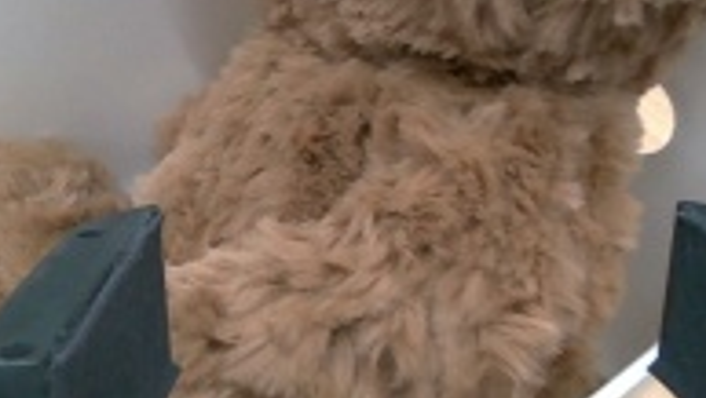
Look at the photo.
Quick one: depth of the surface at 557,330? 5 in
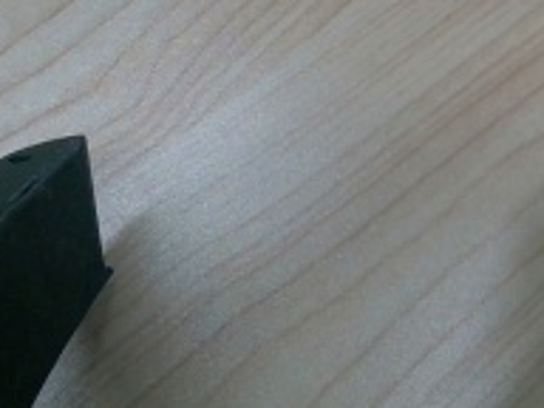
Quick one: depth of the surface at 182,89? 5 in
